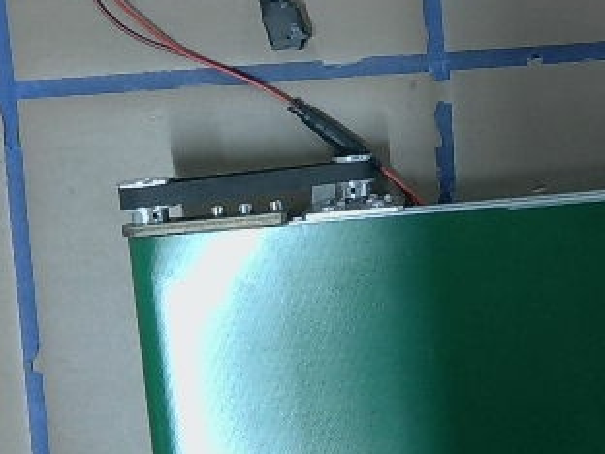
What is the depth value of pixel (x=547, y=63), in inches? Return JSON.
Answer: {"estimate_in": 18.7}
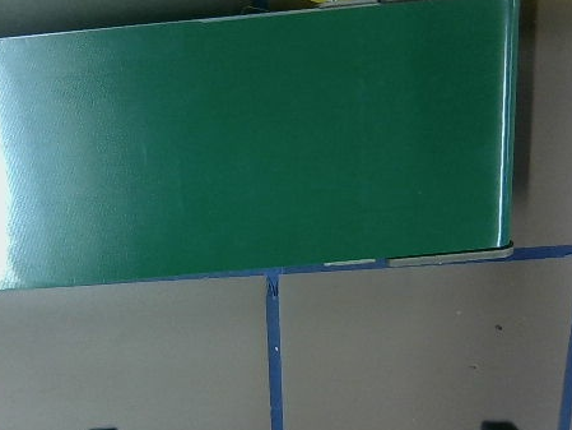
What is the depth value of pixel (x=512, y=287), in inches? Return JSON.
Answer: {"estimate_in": 18.3}
